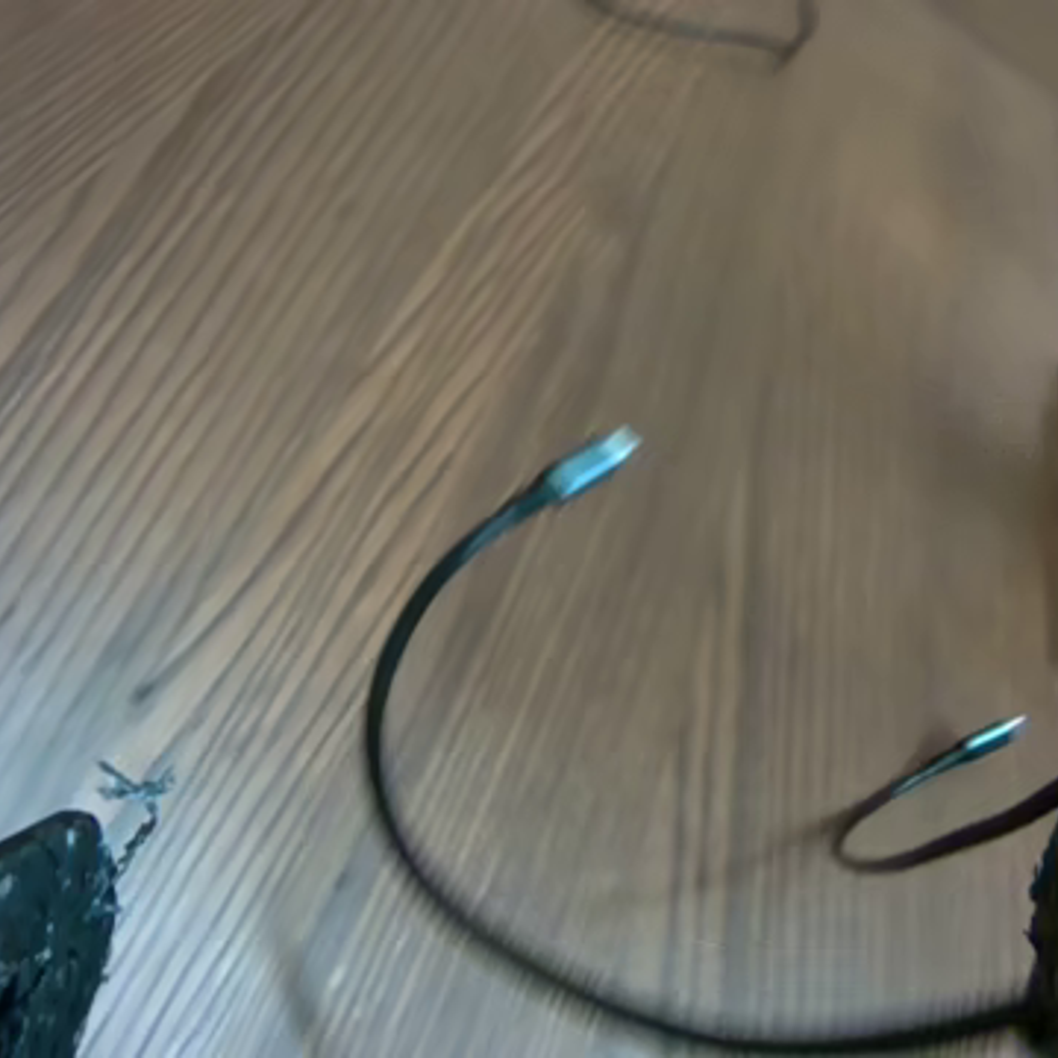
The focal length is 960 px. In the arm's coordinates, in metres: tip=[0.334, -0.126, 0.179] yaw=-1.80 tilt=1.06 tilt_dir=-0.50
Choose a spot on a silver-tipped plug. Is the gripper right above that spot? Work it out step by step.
Silver-tipped plug: at (621, 442)
Spot straight below the gripper: (263, 1007)
Error right in the image ≈ 0.110 m
Error up in the image ≈ 0.221 m
Image right, in the arm's axes = (cos(yaw), sin(yaw)) = (cos(-1.80), sin(-1.80)) = (-0.227, -0.974)
Image up, in the arm's axes = (-sin(yaw), cos(yaw)) = (0.974, -0.227)
Move = error right × image right + error up × image up = 0.110 × (-0.227, -0.974) + 0.221 × (0.974, -0.227) = (0.190, -0.157) m
Goal = tip + move = (0.334, -0.126) + (0.190, -0.157) = (0.524, -0.283) m
Distance to move = √(0.190² + (-0.157)²) = 0.246 m
Lined up (within 0.02 m)? 0.246 ≥ 0.02, so no
